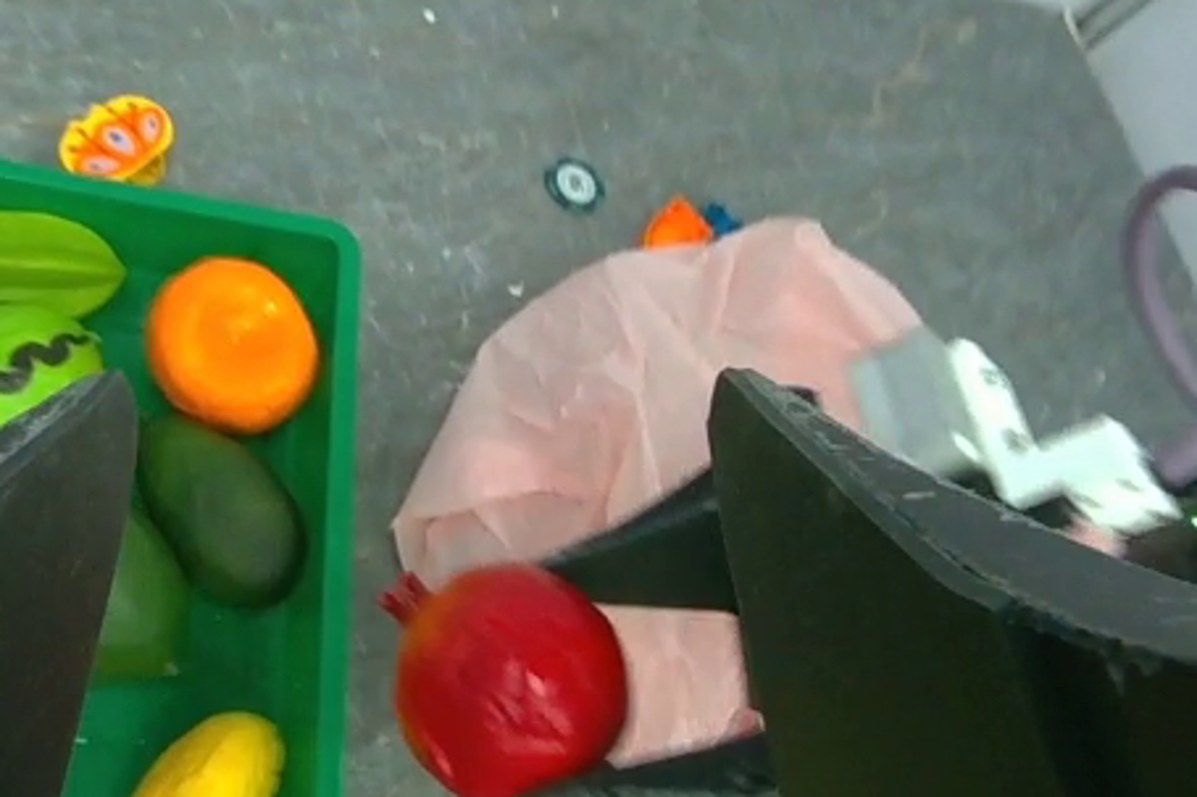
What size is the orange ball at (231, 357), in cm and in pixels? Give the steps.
Real size ≈ 7.9 cm
Endpoints: (231, 259), (231, 430)
Apparent size = 430 - 259 = 171 px
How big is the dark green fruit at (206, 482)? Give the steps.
Real size ≈ 9.5 cm
Endpoints: (166, 415), (277, 600)
Apparent size = √((277 - 166)² + (600 - 415)²) = 216 px
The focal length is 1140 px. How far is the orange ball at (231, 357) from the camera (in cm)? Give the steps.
Distance from the camera = focal length · real size / apparent size = 1140 · 7.9 / 171 = 52.7 cm
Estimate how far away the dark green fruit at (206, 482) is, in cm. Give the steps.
Distance from the camera = focal length · real size / apparent size = 1140 · 9.5 / 216 = 50.1 cm
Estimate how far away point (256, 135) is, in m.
0.65
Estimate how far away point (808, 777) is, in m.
0.11
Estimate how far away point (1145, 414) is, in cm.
80.0
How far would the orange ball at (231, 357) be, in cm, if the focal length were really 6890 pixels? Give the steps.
Distance from the camera = focal length · real size / apparent size = 6890 · 7.9 / 171 = 318.3 cm
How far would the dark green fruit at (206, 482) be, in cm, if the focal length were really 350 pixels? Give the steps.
Distance from the camera = focal length · real size / apparent size = 350 · 9.5 / 216 = 15.4 cm
